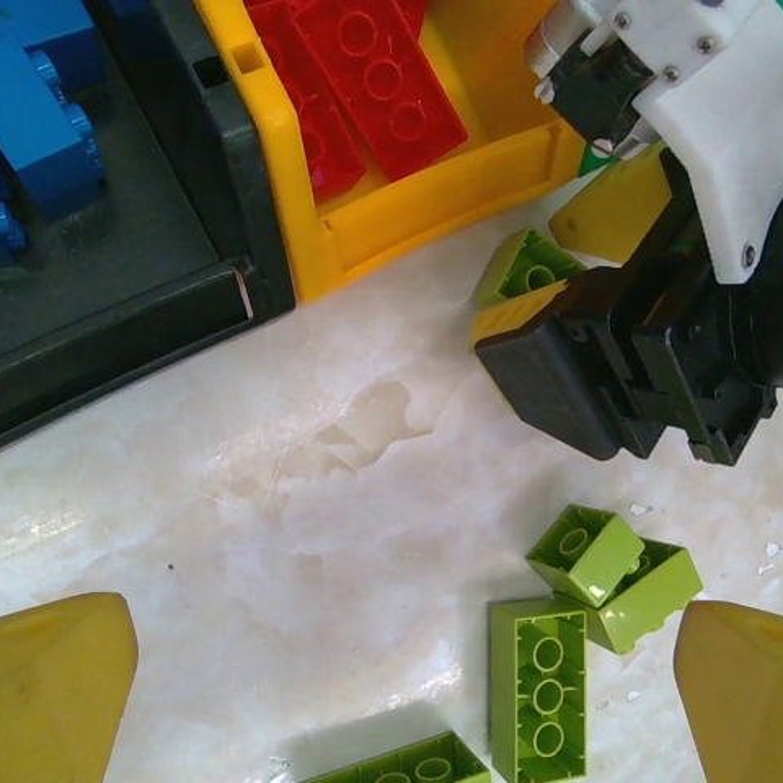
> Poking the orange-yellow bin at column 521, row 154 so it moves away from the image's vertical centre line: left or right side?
left
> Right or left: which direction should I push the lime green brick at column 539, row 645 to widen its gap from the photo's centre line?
right
